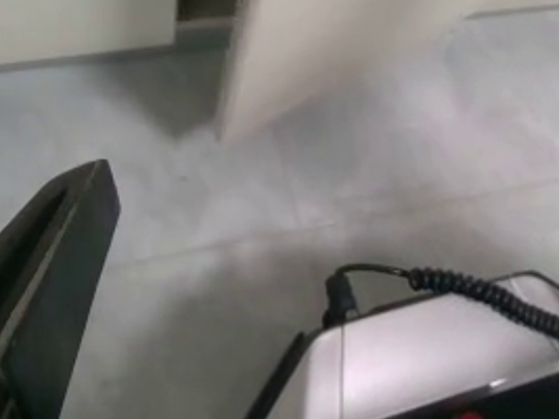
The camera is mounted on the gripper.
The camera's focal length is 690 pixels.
Say which is nearer to the lens: point (513,378) or point (522,57).
a. point (513,378) b. point (522,57)
a. point (513,378)
Let me know the depth of point (365,126).
a. 0.93 m b. 0.49 m
a. 0.93 m
Can you measure point (166,174) to point (91,411)?
a. 0.29 m b. 0.57 m
a. 0.29 m
Would you say point (91,411) is behind point (139,78), depth-wise, from the camera's view?
a. Yes b. No
b. No
Tell me the distance from the camera to point (166,174).
a. 1.80 m b. 0.41 m c. 0.86 m d. 0.20 m
c. 0.86 m
Give me the depth of point (534,118).
a. 0.37 m b. 0.99 m c. 0.61 m d. 0.23 m
b. 0.99 m
In three-dimensional space, how far apart are point (139,78) and point (365,126)?
a. 0.17 m b. 0.30 m
b. 0.30 m
